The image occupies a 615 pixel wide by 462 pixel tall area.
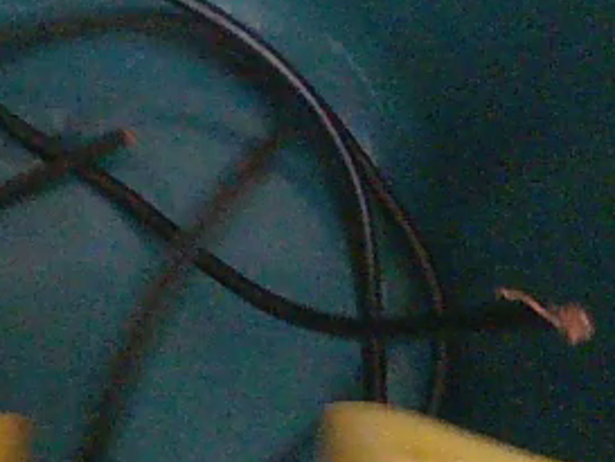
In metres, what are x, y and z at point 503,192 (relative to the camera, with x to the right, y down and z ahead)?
(0.028, -0.006, 0.135)

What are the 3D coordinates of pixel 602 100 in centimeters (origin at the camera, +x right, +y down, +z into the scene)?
(3.7, -1.7, 11.8)

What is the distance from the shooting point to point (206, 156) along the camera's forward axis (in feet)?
0.513

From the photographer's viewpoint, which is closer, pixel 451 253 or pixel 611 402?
pixel 611 402

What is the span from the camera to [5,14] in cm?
14.6

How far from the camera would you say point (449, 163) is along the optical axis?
0.484 feet

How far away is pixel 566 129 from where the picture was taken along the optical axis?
0.404ft

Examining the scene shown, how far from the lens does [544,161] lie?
0.416ft

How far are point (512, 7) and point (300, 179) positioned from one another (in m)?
0.050

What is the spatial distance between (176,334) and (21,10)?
63mm

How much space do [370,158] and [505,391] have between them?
0.048 meters

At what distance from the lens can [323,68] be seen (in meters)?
0.160

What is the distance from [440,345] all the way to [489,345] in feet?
0.043

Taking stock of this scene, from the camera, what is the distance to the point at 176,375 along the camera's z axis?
0.486 ft

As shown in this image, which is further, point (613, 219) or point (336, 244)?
point (336, 244)

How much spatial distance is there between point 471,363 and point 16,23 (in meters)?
0.094

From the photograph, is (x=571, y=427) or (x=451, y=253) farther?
(x=451, y=253)

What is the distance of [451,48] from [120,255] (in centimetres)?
6.4

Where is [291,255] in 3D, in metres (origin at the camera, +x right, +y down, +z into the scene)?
(-0.003, 0.004, 0.158)

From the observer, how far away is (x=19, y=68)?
0.149m

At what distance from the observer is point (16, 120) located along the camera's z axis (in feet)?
0.476
